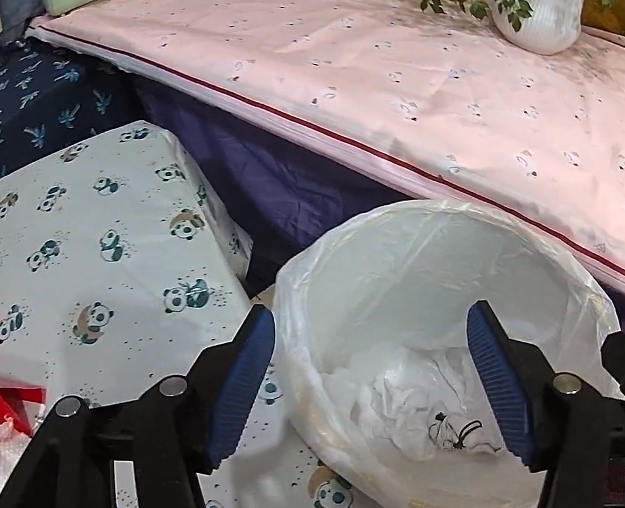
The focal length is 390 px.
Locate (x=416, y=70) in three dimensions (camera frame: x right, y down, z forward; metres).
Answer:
(0.123, -0.222, 0.422)

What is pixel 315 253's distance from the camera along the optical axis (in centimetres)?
26.4

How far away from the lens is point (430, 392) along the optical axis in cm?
44.0

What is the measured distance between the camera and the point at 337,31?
48.2 cm

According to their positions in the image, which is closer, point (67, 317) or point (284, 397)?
point (284, 397)

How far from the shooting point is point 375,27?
499 mm

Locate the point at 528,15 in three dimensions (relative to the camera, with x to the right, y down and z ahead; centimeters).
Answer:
(31.9, -35.6, 43.7)

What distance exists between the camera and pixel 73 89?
0.575 m

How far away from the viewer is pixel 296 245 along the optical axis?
0.770 metres

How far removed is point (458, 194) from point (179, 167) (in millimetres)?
270

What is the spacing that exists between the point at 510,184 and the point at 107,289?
338 millimetres

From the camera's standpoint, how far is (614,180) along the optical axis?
30.5 centimetres

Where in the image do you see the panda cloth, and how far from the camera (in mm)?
[71,239], 298 mm

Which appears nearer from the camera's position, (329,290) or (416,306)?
(329,290)

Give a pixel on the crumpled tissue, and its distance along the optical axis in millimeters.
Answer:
(412, 397), 436 millimeters

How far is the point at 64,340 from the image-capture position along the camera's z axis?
9.57 inches

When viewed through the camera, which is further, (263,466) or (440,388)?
(440,388)

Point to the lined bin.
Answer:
(570, 277)

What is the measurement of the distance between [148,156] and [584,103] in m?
0.545

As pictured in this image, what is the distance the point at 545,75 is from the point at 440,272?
0.355m
